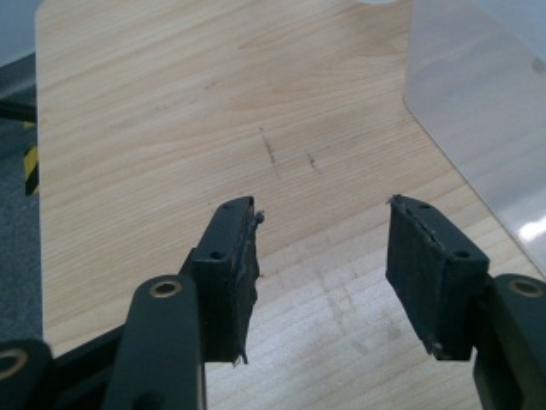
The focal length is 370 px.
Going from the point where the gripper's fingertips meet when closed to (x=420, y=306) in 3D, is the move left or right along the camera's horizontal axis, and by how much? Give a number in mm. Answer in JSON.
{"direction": "right", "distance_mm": 20}

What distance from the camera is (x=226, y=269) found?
7.6 centimetres

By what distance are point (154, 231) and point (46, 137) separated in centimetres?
12.8

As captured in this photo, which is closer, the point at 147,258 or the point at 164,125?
the point at 147,258

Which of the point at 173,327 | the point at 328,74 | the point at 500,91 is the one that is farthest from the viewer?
the point at 328,74

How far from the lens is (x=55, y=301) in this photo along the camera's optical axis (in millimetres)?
209

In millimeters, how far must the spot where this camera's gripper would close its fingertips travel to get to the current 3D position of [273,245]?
86

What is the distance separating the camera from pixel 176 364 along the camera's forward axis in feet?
0.179

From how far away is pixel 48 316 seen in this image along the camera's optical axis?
20.6cm

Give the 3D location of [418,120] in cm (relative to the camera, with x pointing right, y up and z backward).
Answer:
(8.5, 4.9, -21.1)

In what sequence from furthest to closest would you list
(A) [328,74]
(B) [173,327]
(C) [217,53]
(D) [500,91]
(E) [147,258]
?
(C) [217,53]
(A) [328,74]
(E) [147,258]
(D) [500,91]
(B) [173,327]

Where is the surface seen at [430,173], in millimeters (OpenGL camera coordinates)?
(85, 17, -197)

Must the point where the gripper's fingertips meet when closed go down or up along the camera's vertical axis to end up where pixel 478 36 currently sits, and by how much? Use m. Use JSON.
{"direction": "up", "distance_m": 0.071}

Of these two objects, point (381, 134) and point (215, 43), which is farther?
point (215, 43)

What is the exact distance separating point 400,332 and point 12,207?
1.221 m

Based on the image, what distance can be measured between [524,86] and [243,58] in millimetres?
192

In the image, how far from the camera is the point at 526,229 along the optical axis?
6.46 inches

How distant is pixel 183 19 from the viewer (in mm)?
305

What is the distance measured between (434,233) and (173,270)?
15.4cm

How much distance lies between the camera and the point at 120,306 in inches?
7.85

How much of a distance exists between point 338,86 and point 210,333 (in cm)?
19.8

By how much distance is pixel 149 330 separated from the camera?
0.062m

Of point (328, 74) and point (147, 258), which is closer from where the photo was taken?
point (147, 258)

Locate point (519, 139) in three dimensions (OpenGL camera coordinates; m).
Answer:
(0.096, 0.026, -0.140)

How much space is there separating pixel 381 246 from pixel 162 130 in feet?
0.531

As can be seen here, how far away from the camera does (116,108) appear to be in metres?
0.273

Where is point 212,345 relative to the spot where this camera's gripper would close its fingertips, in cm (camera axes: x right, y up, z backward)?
(-2.7, -2.3, 3.2)
